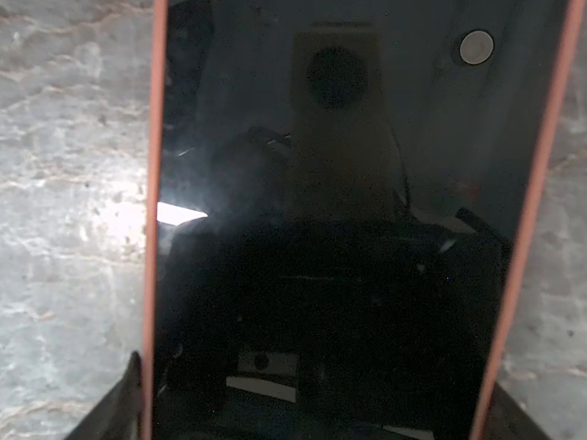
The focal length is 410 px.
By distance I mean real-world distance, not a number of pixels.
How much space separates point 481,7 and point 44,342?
12.0cm

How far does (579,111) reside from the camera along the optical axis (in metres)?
0.080

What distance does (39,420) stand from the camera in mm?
114

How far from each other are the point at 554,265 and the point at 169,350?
3.34 inches

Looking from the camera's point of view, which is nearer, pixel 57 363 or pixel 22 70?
pixel 22 70

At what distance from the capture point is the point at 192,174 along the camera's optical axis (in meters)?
0.082

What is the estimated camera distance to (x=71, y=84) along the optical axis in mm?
87

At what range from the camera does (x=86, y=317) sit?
10.3 cm

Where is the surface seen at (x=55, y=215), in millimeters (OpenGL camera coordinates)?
(-54, 2, -96)

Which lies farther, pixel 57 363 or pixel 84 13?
pixel 57 363

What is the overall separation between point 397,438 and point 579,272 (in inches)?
2.07

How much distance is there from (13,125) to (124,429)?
64mm

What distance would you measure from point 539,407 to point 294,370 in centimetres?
6.0

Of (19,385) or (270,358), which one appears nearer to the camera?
(270,358)

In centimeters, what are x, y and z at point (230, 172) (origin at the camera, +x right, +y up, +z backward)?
(-1.2, 0.9, -8.1)

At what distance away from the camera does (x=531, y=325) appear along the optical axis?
9.5 cm

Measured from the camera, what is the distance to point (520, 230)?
83mm

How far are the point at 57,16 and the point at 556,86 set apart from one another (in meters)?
0.103

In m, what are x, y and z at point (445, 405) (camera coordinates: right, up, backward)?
(0.033, -0.037, -0.093)

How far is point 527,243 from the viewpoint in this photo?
8.8cm

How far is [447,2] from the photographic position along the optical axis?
0.070 metres
